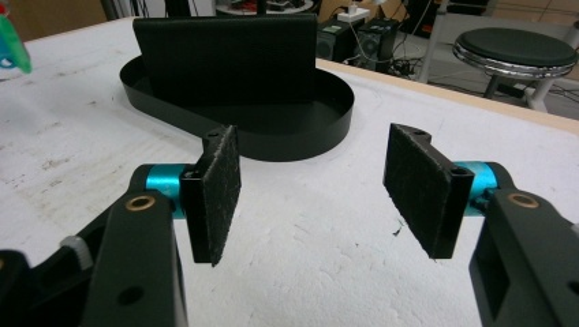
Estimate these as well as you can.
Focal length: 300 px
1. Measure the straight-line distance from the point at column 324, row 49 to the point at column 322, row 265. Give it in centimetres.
151.9cm
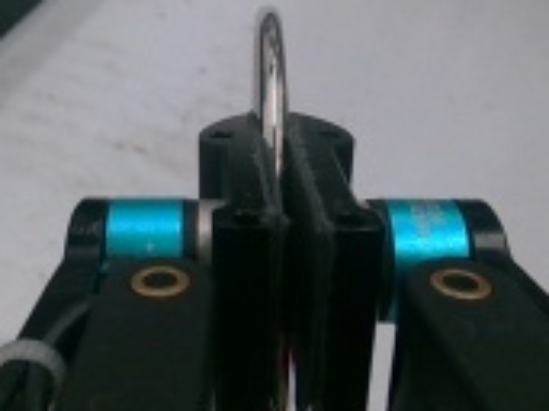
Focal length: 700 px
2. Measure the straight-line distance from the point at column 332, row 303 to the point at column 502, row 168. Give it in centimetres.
17.6cm
